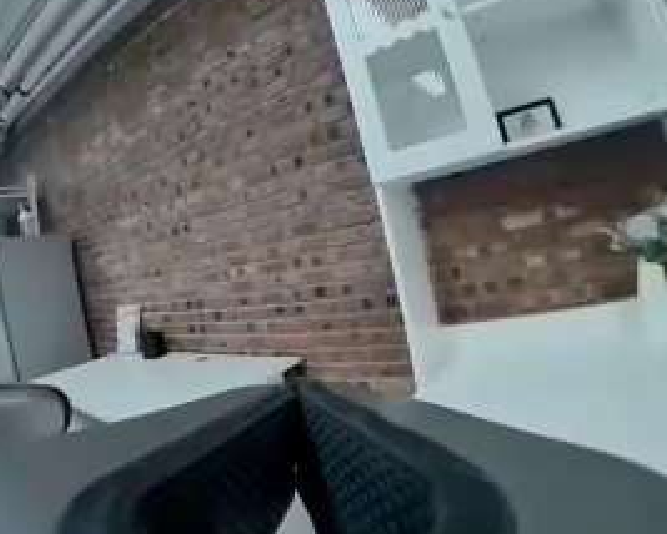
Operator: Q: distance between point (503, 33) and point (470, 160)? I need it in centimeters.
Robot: approximately 37.3 centimeters
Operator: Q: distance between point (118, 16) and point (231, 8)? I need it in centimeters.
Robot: approximately 80.8 centimeters
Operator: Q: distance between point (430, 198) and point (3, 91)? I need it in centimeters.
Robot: approximately 277.2 centimeters
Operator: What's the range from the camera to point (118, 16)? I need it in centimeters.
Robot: approximately 151.5 centimeters
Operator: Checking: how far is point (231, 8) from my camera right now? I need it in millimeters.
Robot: approximately 1265 millimeters
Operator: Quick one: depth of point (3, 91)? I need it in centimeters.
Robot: approximately 180.9 centimeters
